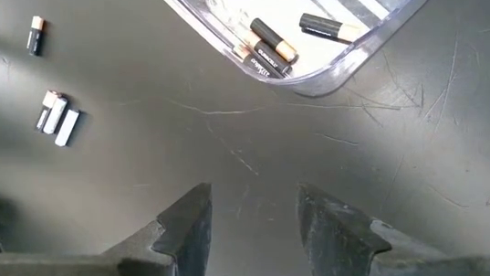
Prompt: Would the left-right distance between the dark copper-tipped battery seen at (x=318, y=26) and the silvery-white battery seen at (x=71, y=116) start shrinking if the dark copper-tipped battery seen at (x=318, y=26) rolled toward the right of the picture?
Response: No.

Prompt: From the camera's view, does the silvery-white battery seen at (x=71, y=116) add to the count of things on the gripper's right side?
Response: No.

